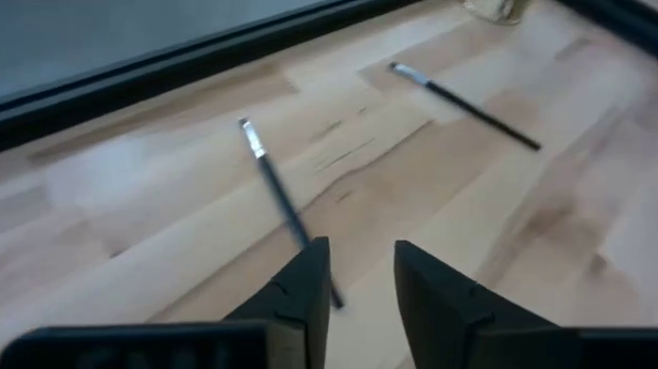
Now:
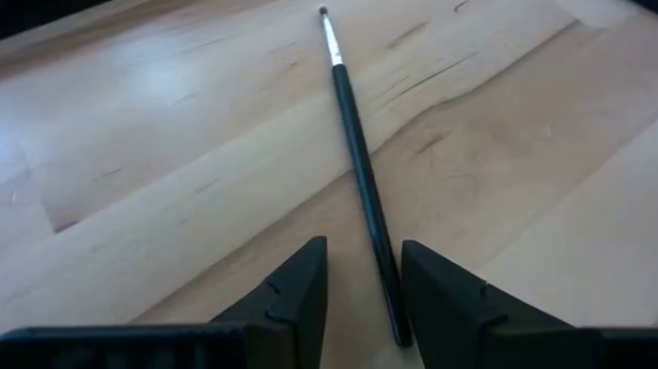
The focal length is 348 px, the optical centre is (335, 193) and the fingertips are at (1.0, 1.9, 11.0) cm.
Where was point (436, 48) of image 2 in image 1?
[348, 137]
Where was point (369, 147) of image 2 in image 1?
[303, 202]
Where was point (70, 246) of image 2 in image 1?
[120, 266]
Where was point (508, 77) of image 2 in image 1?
[391, 154]
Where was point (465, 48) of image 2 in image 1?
[365, 137]
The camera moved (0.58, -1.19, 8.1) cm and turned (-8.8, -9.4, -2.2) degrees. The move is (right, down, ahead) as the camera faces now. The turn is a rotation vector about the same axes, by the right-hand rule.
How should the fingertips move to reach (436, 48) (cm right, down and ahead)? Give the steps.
Same point in image 1: (348, 137)
Lens distortion: small
With the camera's turn undone = (348, 137) rotated by (8.8, 9.4, 2.2) degrees = (411, 80)
Disparity in y = 80 − 48 = 32 px
Pixels from centre = 80 − 193 = -113 px
Depth = (focal length × move down − pixels from centre × move ahead) ÷ disparity = (348 × (-1.19) − (-113) × 8.1) ÷ 32 = (-414.12 − (-915.3)) ÷ 32 = 501.18 ÷ 32 = 15.7 cm
Right of the camera = (x − centre x) × depth ÷ focal length = (436 − 335) × 15.7 ÷ 348 = 4.6 cm
Down from the camera = (y − centre y) × depth ÷ focal length = (48 − 193) × 15.7 ÷ 348 = -6.5 cm
Offset = (right, down, depth) − fingertips = (4.6, -6.5, 15.7) − (1.0, 1.9, 11.0) = (3.6, -8.4, 4.7) cm
Is that point where the fingertips would close? no
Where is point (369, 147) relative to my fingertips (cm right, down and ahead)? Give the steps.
Same point in image 1: (303, 202)
Lens distortion: small
With the camera's turn undone = (303, 202) rotated by (8.8, 9.4, 2.2) degrees = (361, 148)
Disparity in x = 361 − 369 = -8 px, too small to triangulate
Depth ≈ 12.6 cm
Right of the camera = (x − centre x) × depth ÷ focal length = (369 − 335) × 12.6 ÷ 348 = 1.2 cm
Down from the camera = (y − centre y) × depth ÷ focal length = (147 − 193) × 12.6 ÷ 348 = -1.7 cm
Offset = (right, down, depth) − fingertips = (1.2, -1.7, 12.6) − (1.0, 1.9, 11.0) = (0.2, -3.6, 1.6) cm
Is that point where the fingertips would close? no
